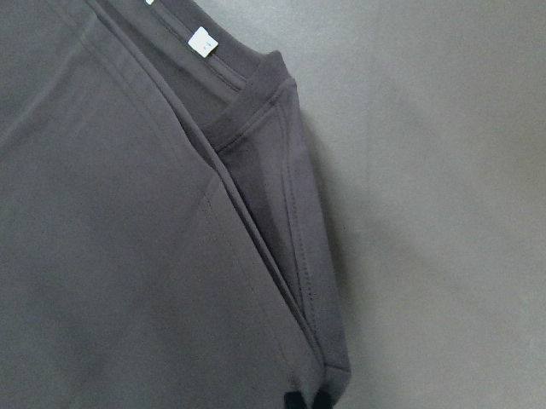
1. Depth estimate for the surface at (171, 333), please. No need to be exact.
Its depth is about 22 cm.
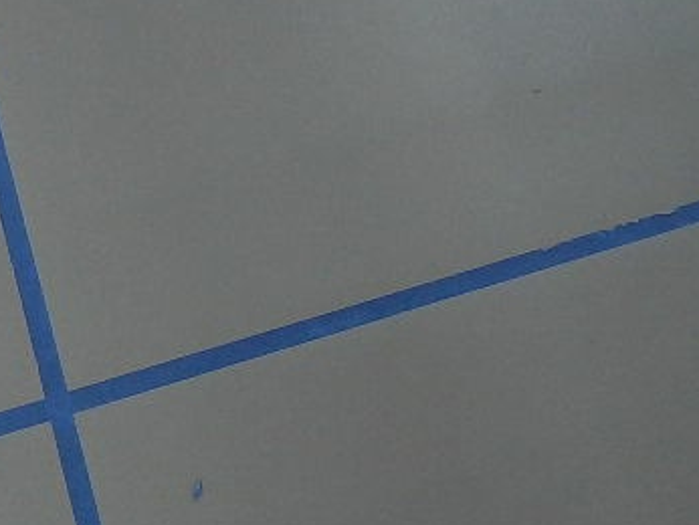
2. Depth estimate for the surface at (609, 431), please. No need to be exact.
Its depth is about 45 cm.
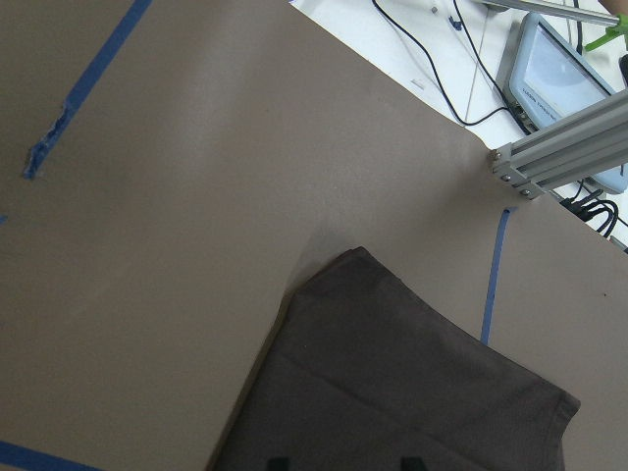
3. Depth estimate for the surface at (548, 441), please. No need to be exact.
Its depth is about 45 cm.
